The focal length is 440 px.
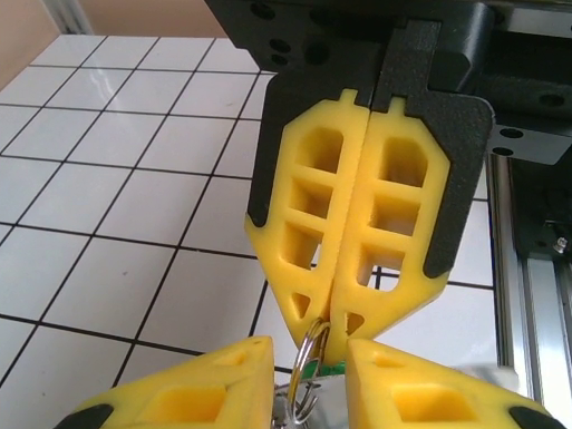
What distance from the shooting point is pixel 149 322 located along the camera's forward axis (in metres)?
0.40

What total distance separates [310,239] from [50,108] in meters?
0.64

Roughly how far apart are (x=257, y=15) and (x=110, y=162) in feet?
1.57

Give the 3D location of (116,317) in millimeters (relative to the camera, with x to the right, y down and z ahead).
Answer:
(-154, 93, 408)

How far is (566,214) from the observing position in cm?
39.2

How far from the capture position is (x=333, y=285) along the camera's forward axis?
105mm

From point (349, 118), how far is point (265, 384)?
59mm

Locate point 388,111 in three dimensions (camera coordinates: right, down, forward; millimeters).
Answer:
(23, -23, 97)

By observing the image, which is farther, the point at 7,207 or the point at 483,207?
the point at 7,207

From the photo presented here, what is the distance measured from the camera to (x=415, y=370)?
2.95 inches

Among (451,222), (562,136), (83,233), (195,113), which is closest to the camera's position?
(451,222)

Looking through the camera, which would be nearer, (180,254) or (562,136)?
(562,136)

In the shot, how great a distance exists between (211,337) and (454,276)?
0.22 meters

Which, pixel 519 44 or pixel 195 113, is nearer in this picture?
pixel 519 44

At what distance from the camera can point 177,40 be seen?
0.71 meters

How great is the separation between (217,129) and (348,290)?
1.576ft

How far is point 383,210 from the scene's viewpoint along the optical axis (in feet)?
0.34

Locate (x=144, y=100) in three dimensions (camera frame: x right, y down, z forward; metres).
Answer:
(-0.197, -0.159, 0.616)

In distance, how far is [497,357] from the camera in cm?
34.1

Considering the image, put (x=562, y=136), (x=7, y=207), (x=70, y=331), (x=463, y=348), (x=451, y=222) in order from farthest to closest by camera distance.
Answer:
(x=7, y=207) → (x=70, y=331) → (x=463, y=348) → (x=562, y=136) → (x=451, y=222)

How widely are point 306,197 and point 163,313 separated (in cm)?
32.6

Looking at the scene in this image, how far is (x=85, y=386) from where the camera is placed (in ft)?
1.22

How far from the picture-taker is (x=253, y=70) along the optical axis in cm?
62.8
